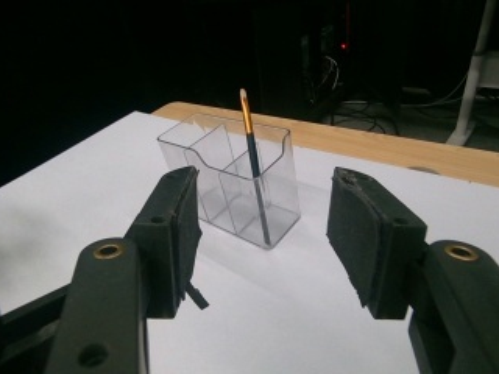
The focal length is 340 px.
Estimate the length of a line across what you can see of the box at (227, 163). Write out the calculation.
Real size ≈ 12.4 cm
Edges: (221, 117), (237, 236)
Size in pixels = √((237 - 221)² + (236 - 117)²) = 120 px
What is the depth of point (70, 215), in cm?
45.2
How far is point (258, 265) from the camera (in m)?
0.319
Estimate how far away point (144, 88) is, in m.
1.350
